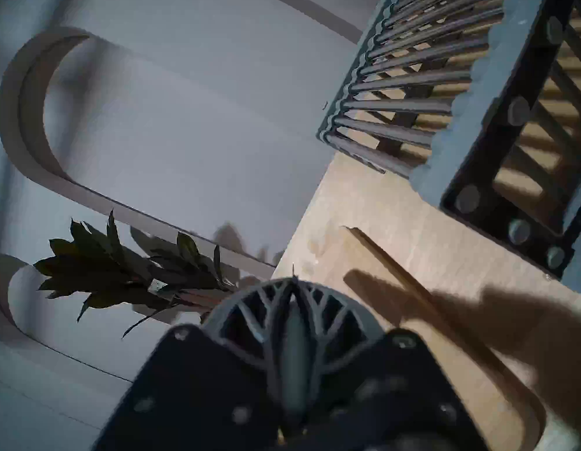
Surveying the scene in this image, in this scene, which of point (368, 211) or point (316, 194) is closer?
point (368, 211)

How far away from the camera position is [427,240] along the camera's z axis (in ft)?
0.69

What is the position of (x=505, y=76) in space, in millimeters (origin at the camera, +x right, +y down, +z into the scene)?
(66, -45, 74)

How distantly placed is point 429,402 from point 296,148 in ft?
5.23

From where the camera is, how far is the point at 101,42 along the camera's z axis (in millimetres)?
1261

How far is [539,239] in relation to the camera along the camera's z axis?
0.10 m

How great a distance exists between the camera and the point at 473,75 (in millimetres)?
97

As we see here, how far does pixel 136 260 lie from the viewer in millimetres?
1454

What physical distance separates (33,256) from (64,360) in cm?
94.2

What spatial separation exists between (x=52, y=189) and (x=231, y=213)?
3.147ft

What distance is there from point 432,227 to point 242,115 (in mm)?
1453

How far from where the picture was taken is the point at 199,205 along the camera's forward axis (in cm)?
162.7

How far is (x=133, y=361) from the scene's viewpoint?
192.1cm

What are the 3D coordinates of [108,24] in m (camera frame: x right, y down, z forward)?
(-0.850, -0.915, 1.089)

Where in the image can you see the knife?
[293,337]

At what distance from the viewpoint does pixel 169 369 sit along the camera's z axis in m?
0.07

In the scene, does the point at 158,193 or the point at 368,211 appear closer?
the point at 368,211

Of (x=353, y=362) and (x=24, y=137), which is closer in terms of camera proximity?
(x=353, y=362)
